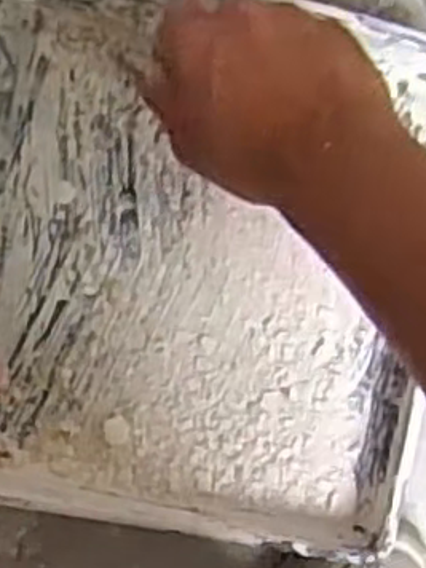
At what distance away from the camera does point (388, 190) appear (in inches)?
15.25

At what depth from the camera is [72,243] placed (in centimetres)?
55.1

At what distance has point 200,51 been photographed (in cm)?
46.3

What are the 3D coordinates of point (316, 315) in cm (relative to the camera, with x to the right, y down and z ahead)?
(5.7, 1.8, 57.1)

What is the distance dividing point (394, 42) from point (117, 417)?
243 millimetres

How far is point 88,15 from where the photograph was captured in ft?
1.801

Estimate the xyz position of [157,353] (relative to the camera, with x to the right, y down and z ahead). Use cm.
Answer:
(-3.1, 3.8, 55.4)

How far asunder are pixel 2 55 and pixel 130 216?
0.109m

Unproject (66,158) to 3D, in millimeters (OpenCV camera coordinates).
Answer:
(-79, -67, 550)

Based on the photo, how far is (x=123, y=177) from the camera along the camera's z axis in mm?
557

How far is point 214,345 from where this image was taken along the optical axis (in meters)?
0.560

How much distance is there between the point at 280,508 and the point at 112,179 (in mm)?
203

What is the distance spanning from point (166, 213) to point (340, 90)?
151 millimetres

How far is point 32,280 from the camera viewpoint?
1.792 ft

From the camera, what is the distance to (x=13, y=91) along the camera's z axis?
54.9cm

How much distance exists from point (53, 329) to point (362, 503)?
0.652 feet

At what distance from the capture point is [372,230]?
386 mm
